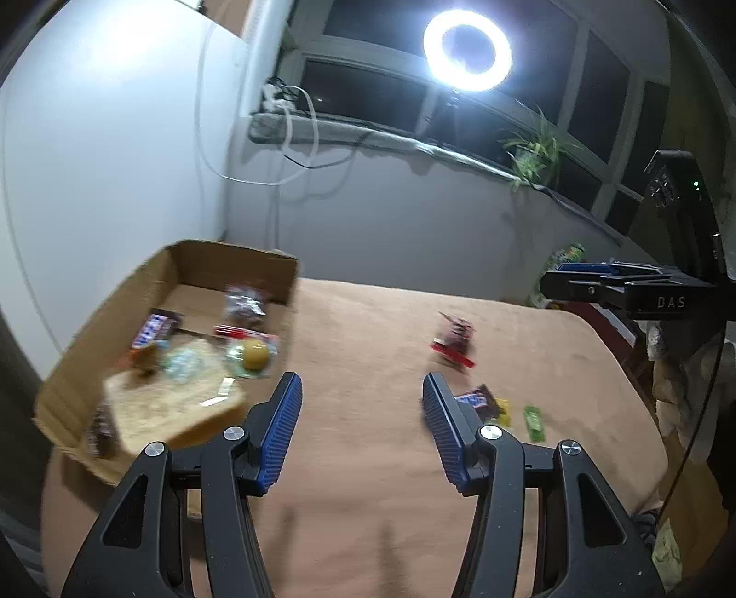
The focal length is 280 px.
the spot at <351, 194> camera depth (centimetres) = 71
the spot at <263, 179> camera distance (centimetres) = 65
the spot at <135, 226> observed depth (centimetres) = 27
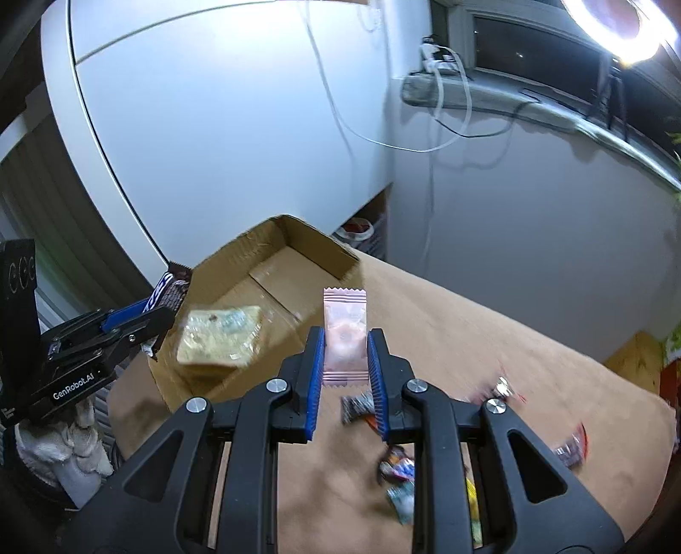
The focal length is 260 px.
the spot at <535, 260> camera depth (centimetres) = 58
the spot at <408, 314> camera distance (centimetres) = 30
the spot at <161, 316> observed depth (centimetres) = 15
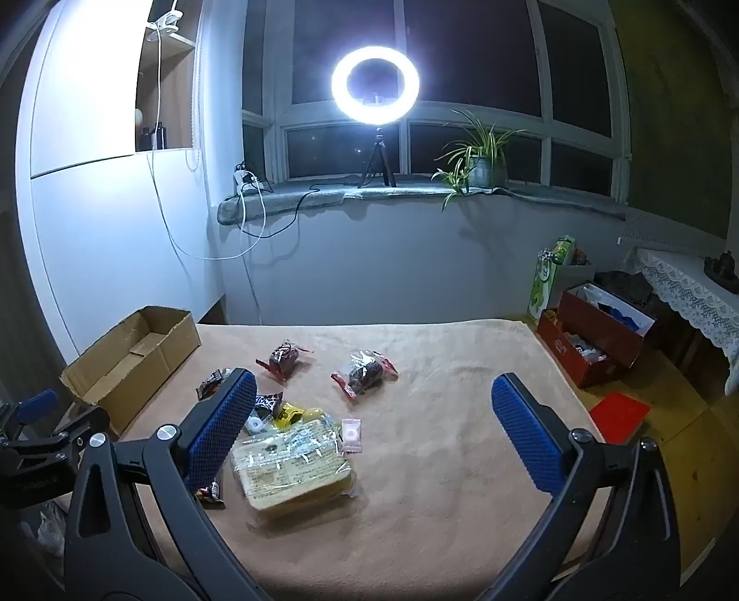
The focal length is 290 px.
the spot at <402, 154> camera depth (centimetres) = 143
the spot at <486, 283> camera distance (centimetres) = 91
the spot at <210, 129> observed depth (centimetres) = 73
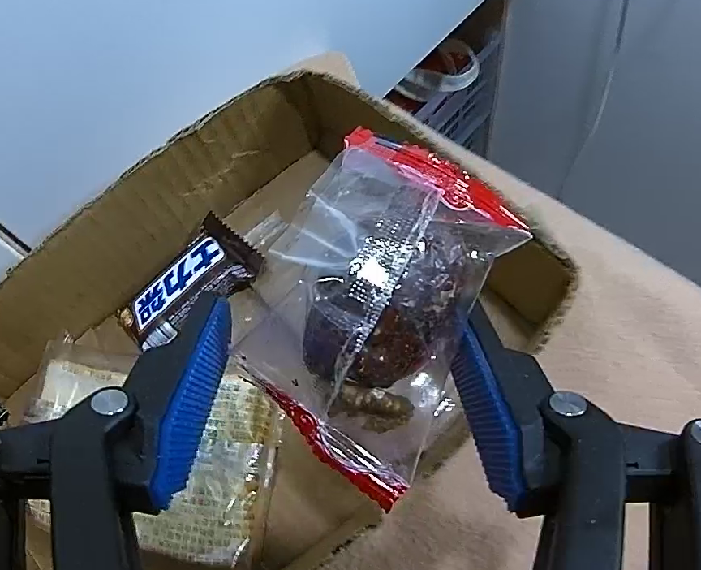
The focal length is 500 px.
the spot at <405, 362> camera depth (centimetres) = 10
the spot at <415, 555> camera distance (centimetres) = 19
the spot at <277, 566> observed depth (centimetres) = 19
